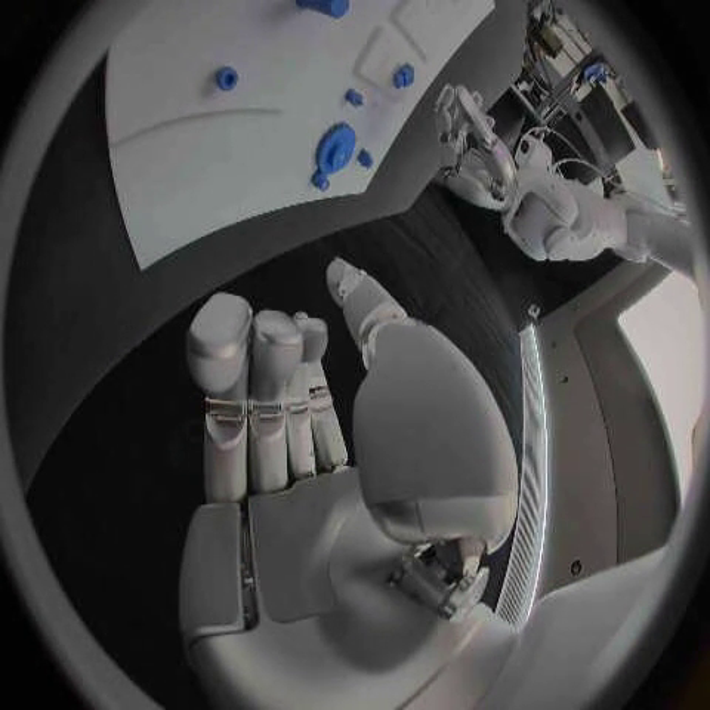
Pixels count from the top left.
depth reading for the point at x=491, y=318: 162.9 centimetres
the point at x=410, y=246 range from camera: 117.1 centimetres
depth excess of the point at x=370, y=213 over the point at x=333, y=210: 13.5 centimetres
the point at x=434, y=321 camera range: 106.6 centimetres
